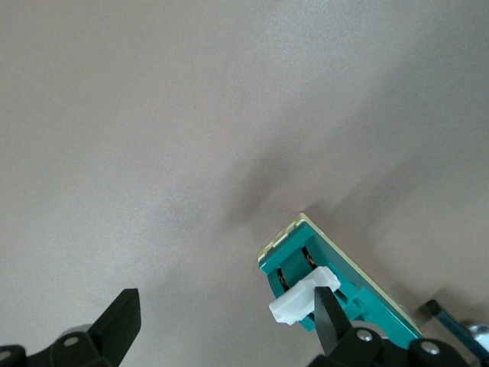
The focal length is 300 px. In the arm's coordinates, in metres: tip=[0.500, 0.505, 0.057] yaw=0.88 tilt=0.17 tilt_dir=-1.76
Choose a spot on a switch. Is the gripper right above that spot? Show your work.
Switch: at (306, 293)
Going straight down, the gripper lands at: (242, 249)
Gap right in the picture: about 0.045 m
Gap up in the picture: about -0.001 m
Picture right, in the arm's axes = (cos(yaw), sin(yaw)) = (cos(0.88), sin(0.88)) = (0.637, 0.771)
Picture up, in the arm's axes = (-sin(yaw), cos(yaw)) = (-0.771, 0.637)
Move = gap right * picture right + gap up * picture up = 0.045 * (0.637, 0.771) + (-0.001) * (-0.771, 0.637) = (0.029, 0.034) m
New position = tip + move = (0.500, 0.505) + (0.029, 0.034) = (0.529, 0.539) m
Distance to move = sqrt(0.029^2 + 0.034^2) = 0.045 m
Lined up (within 0.02 m)? 0.045 >= 0.02, so no
